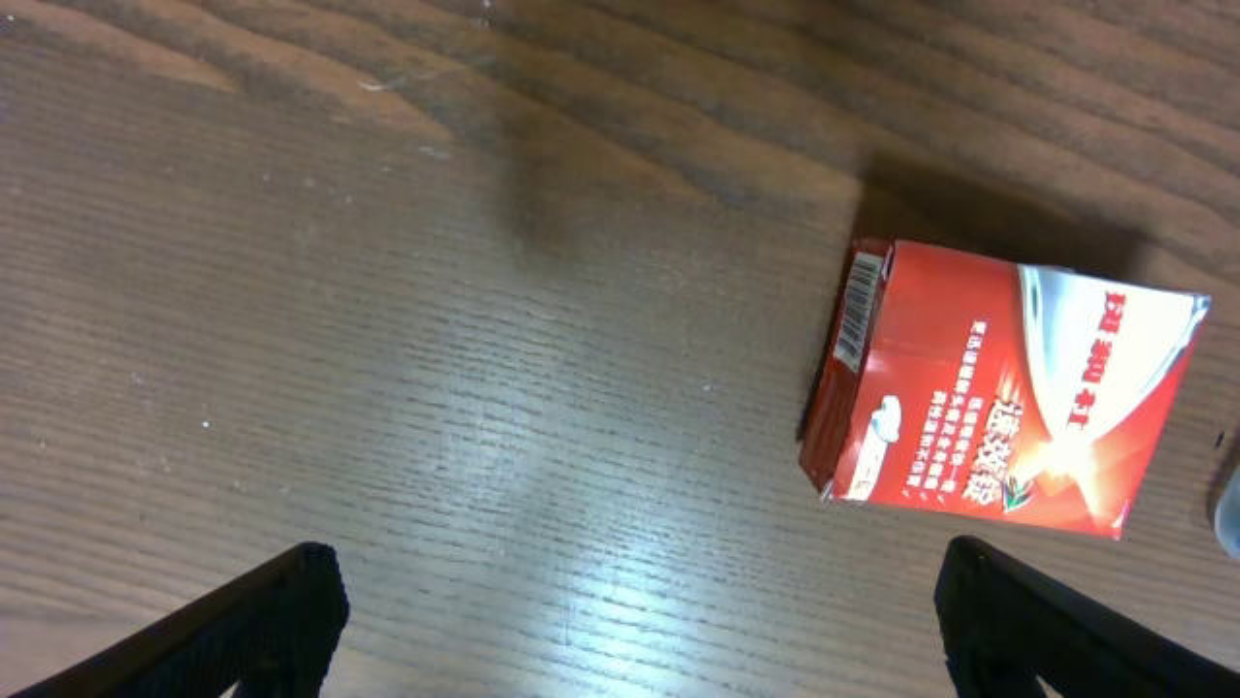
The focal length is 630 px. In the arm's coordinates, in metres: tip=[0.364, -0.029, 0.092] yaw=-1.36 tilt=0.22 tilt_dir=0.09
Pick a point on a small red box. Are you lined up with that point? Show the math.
Small red box: at (1004, 367)
Where the gripper would land: (613, 381)
Gap right in the picture ≈ 0.098 m
Gap up in the picture ≈ 0.015 m
Picture right, in the arm's axes = (cos(yaw), sin(yaw)) = (cos(-1.36), sin(-1.36)) = (0.209, -0.978)
Picture up, in the arm's axes = (-sin(yaw), cos(yaw)) = (0.978, 0.209)
Move = gap right · picture right + gap up · picture up = 0.098 · (0.209, -0.978) + 0.015 · (0.978, 0.209) = (0.035, -0.093) m
Goal = tip + move = (0.364, -0.029) + (0.035, -0.093) = (0.399, -0.122) m
Length of the move = √(0.035² + (-0.093)²) = 0.099 m
Lined up (within 0.02 m)? 0.099 ≥ 0.02, so no
